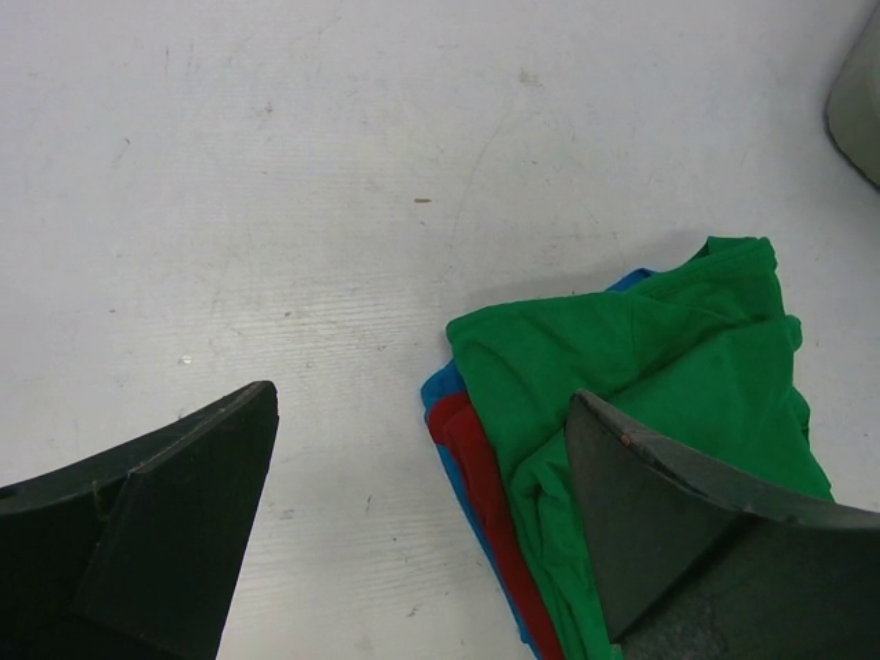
Query: lateral delta fingertips to the green t-shirt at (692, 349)
Answer in cm.
Result: Probably 15.2 centimetres right.
Query: Is the gripper going to be short of the green t-shirt even after moving 8 centimetres in the direction it points?
Result: yes
